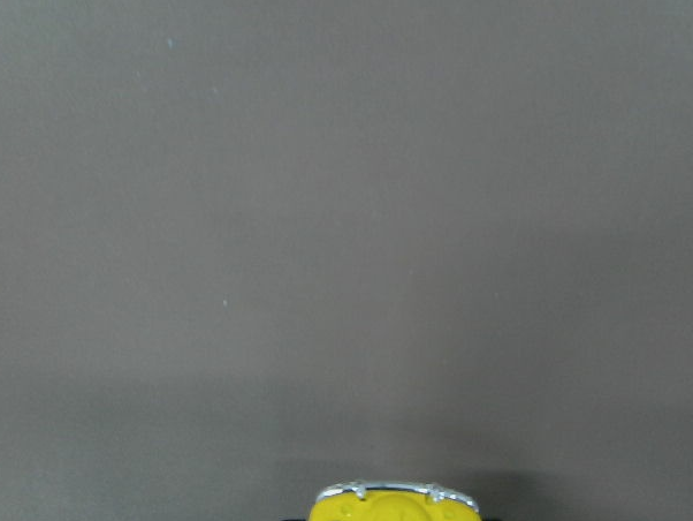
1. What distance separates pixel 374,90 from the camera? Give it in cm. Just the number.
18.2
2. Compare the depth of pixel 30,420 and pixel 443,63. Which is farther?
pixel 30,420
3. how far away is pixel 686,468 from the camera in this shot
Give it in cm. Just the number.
19.8
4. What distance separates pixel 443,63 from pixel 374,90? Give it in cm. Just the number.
2.5
